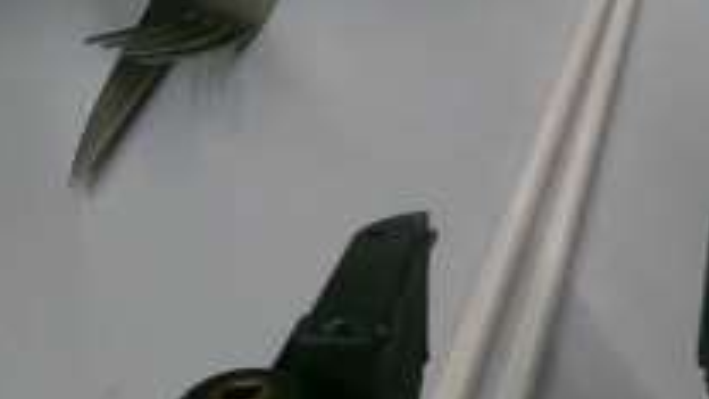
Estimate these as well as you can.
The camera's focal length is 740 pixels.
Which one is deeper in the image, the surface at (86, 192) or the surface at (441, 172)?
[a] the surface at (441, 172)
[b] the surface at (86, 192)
[b]
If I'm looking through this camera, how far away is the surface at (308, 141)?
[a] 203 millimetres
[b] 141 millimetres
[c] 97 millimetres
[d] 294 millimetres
[a]
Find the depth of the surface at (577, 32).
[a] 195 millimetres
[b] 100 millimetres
[a]
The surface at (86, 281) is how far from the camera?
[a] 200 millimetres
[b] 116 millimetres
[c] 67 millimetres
[a]
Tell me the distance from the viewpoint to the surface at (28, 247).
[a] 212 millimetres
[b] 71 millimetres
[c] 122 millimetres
[a]
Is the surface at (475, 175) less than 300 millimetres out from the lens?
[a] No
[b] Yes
[b]
